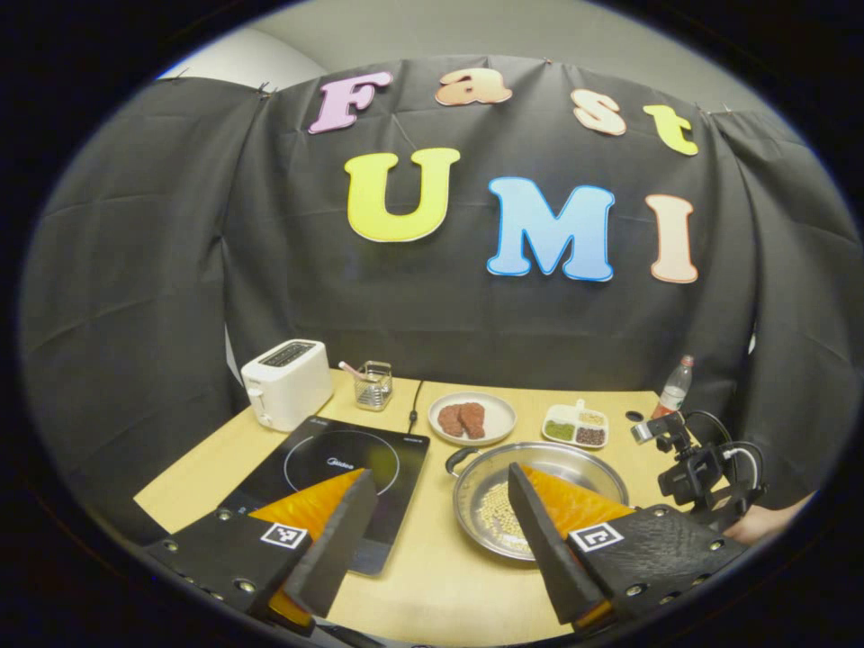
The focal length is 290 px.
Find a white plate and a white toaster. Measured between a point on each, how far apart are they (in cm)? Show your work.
White plate: pixel (499, 409), depth ≈ 69.1 cm
White toaster: pixel (285, 382), depth ≈ 53.6 cm
Offset across the image ≈ 48.8 cm
Depth offset = 69.1 - 53.6 = 15.5 cm
Straight-line distance = sqrt(offset across the image^2 + depth offset^2) = sqrt(48.8^2 + 15.5^2) = 51.2 cm
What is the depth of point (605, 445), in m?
0.517
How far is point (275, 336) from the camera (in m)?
0.875
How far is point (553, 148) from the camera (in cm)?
65.4
